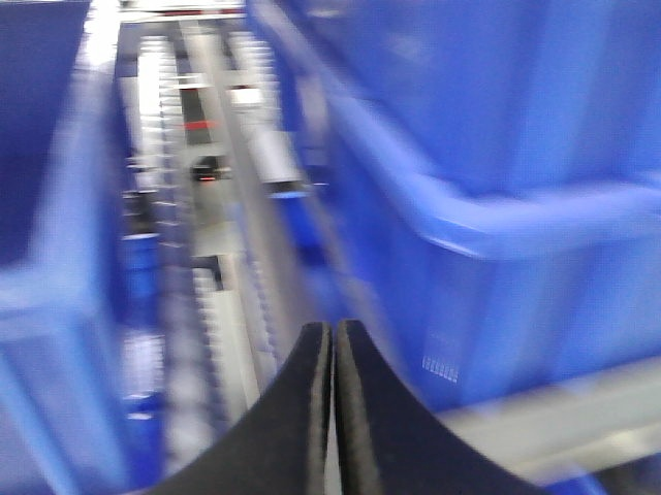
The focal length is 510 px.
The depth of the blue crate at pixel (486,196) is 0.29 m.
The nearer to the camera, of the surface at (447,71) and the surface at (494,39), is the surface at (494,39).
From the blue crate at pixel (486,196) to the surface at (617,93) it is 0.09 m.
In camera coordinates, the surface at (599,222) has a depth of 0.28 m.
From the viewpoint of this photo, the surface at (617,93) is 0.28 m away.
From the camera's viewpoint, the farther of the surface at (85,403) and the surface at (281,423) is the surface at (85,403).
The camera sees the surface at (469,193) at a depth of 0.29 m.
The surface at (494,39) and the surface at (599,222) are 0.11 m apart.
